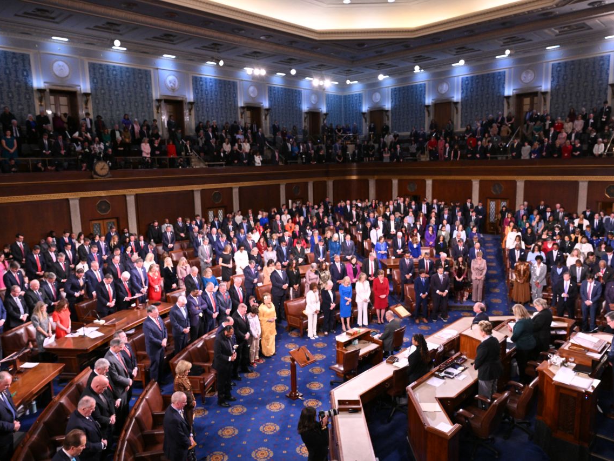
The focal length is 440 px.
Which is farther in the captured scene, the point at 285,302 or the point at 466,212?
the point at 466,212

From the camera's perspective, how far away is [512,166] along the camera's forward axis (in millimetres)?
19102

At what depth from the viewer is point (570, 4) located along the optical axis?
51.4 feet

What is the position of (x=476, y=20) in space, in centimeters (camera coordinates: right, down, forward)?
(676, -840, 1767)

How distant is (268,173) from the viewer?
70.7 feet

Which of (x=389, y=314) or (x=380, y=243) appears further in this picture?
(x=380, y=243)

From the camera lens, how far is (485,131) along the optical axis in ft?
70.8

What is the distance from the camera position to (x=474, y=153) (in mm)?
20576

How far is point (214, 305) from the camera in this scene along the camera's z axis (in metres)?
9.47

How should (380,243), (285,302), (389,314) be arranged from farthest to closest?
(380,243), (285,302), (389,314)

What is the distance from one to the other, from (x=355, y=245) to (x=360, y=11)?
1096 cm

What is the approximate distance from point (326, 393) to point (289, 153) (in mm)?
16357

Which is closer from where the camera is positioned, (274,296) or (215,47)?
(274,296)

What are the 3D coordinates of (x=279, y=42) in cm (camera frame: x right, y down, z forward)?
(-124, -862, 2030)

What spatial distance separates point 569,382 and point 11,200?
15.7 meters

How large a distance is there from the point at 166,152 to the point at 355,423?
1564 cm

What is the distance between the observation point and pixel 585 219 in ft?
50.4

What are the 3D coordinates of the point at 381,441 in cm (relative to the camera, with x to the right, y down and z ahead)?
(114, 323, 678)

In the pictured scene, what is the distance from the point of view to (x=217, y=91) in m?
23.1

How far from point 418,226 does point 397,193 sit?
724 cm

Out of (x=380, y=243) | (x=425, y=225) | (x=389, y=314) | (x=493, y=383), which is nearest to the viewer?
(x=493, y=383)

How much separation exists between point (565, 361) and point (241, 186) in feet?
53.5

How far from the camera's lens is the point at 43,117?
53.6ft
